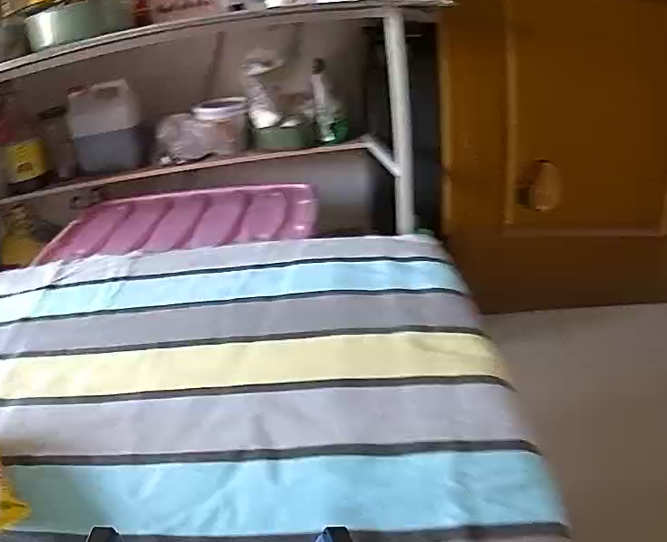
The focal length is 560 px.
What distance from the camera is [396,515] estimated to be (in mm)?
215

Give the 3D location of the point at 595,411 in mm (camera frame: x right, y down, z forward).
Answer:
(541, 246, 1012)

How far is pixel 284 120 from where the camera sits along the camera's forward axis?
1.220 meters

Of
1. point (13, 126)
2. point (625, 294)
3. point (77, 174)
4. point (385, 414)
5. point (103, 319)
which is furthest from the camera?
point (625, 294)

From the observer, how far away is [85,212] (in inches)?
50.35

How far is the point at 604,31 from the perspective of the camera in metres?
1.057

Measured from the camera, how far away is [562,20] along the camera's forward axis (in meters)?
1.039

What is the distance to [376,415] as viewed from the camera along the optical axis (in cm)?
27.3

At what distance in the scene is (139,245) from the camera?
3.191 feet

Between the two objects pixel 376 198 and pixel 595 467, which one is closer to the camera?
pixel 595 467

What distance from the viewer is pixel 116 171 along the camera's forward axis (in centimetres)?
122.0

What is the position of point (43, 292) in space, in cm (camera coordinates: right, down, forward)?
(-23.9, 1.0, 42.0)

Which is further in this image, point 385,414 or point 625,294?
point 625,294

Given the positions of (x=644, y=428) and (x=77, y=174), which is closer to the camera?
(x=644, y=428)

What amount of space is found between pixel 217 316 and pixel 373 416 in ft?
0.465

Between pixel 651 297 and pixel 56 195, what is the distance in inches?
62.17

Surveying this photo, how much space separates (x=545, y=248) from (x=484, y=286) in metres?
0.179

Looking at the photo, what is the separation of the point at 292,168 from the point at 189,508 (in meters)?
1.147

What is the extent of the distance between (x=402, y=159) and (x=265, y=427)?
834 mm

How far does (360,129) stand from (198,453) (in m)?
1.155

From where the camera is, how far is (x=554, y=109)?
112.7cm

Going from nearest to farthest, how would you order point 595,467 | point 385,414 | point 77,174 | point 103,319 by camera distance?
point 385,414
point 103,319
point 595,467
point 77,174

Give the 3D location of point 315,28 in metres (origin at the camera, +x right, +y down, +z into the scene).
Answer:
(-0.016, -0.592, 1.259)
